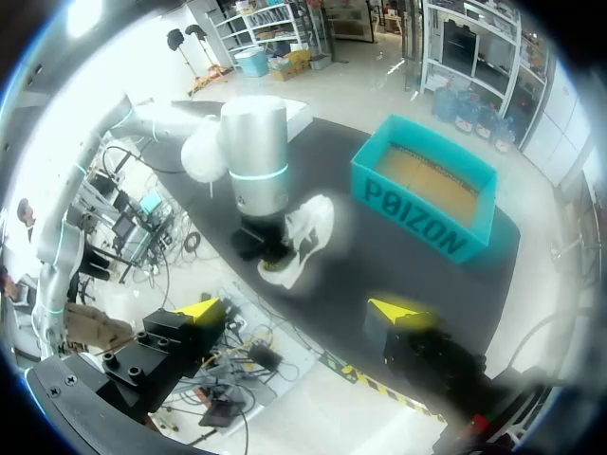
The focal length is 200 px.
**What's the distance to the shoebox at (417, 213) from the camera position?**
around 427 mm

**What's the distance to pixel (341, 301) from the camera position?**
around 488 mm

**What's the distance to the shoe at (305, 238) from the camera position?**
around 506 mm

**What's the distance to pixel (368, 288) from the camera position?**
around 485 mm

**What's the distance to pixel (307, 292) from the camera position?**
around 520 mm

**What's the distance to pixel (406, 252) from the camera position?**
around 494 mm

